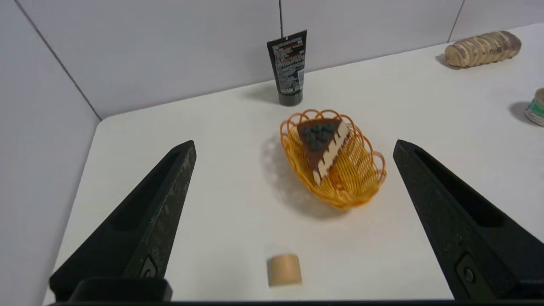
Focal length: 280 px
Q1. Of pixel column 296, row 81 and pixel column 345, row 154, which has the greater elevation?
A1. pixel column 296, row 81

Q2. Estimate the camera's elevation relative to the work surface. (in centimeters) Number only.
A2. 33.3

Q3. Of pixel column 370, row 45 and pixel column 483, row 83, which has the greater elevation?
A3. pixel column 370, row 45

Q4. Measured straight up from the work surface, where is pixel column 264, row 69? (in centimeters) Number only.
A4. 2.8

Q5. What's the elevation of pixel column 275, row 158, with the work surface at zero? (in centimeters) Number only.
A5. 0.0

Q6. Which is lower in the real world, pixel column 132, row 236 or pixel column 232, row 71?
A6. pixel column 232, row 71

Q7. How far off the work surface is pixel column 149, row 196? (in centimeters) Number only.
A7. 26.3

